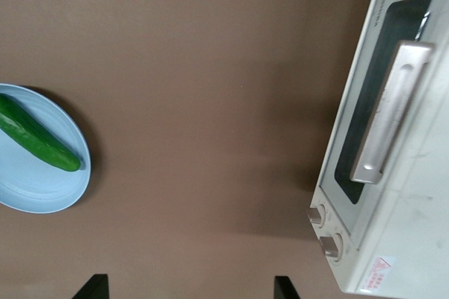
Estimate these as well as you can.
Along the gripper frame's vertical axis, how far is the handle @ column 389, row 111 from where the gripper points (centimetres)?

It's 10.0 centimetres up.

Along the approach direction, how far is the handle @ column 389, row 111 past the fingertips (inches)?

The handle @ column 389, row 111: 4.8 inches.

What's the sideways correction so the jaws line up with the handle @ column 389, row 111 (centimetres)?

Approximately 17.0 centimetres to the right.

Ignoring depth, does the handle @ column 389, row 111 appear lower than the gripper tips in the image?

No.

